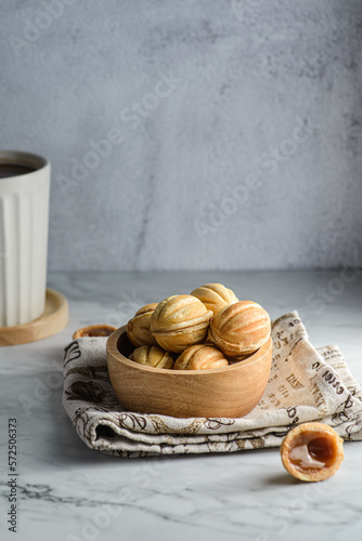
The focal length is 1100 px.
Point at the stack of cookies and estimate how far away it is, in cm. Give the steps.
Location: (197, 330)
Endpoints: (128, 338), (269, 321)
Apparent size = √((269 - 128)² + (338 - 321)²) = 142 px
True size ≈ 9.5 cm
Distance = focal length × true size / apparent size = 1100 × 9.5 / 142 = 73.6 cm
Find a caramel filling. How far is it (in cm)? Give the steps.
Location: (313, 451)
Endpoints: (289, 453), (336, 449)
Apparent size = √((336 - 289)² + (453 - 449)²) = 47 px
True size ≈ 3.0 cm
Distance = focal length × true size / apparent size = 1100 × 3.0 / 47 = 70.2 cm
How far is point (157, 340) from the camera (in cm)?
74.3
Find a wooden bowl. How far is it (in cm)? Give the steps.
Location: (188, 384)
Endpoints: (110, 378), (263, 391)
Apparent size = √((263 - 110)² + (391 - 378)²) = 154 px
True size ≈ 10.3 cm
Distance = focal length × true size / apparent size = 1100 × 10.3 / 154 = 73.6 cm
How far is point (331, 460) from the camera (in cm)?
69.7
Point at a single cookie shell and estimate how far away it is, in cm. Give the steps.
Location: (312, 451)
Endpoints: (281, 456), (343, 447)
Apparent size = √((343 - 281)² + (456 - 447)²) = 63 px
True size ≈ 4.0 cm
Distance = focal length × true size / apparent size = 1100 × 4.0 / 63 = 69.8 cm
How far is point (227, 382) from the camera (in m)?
0.724
